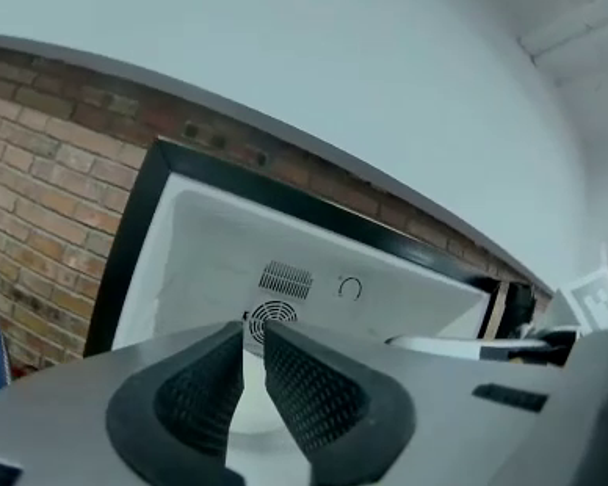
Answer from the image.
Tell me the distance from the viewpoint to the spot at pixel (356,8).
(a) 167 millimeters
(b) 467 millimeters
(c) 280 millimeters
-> b
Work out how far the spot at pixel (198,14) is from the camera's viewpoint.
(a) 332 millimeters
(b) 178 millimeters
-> a
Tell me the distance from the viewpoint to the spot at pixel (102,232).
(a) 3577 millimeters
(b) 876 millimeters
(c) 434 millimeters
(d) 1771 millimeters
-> c
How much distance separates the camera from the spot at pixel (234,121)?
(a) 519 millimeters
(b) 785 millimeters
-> a
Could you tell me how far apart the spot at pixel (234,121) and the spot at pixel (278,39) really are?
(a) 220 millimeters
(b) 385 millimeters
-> a
